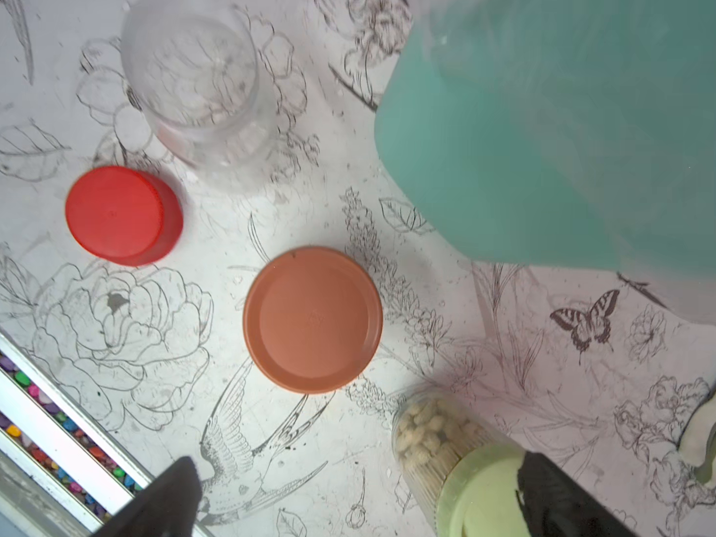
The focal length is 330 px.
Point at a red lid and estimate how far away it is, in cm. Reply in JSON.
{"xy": [124, 210], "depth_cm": 24.4}
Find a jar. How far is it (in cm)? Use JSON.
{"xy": [458, 460], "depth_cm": 21.6}
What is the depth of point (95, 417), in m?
0.272
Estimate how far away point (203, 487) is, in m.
0.292
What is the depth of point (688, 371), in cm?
40.2
